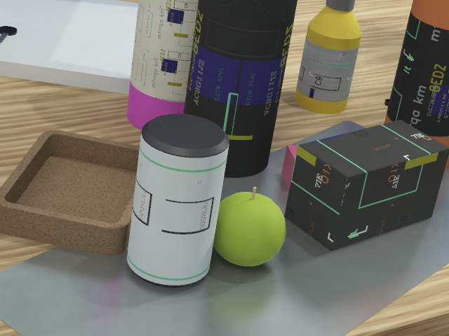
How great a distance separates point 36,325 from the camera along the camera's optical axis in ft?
2.471

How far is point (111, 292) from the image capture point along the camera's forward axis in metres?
0.800

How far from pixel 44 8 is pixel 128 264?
0.528m

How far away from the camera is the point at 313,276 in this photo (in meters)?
0.859

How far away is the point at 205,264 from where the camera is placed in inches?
32.39

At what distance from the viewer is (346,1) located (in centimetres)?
110.2

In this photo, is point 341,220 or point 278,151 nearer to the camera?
point 341,220

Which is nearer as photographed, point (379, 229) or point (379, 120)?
point (379, 229)

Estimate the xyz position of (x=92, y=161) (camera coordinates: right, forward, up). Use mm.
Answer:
(-121, 968, 6)

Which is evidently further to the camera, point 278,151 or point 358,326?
point 278,151

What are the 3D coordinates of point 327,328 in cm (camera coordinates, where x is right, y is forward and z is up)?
(7.8, 79.9, -12.2)

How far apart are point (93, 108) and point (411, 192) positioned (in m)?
0.343

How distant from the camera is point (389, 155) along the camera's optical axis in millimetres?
909

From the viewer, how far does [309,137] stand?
3.569 ft

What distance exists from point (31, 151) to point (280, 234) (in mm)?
240

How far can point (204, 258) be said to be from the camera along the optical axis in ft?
2.676

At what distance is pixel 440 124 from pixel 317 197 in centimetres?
20.1
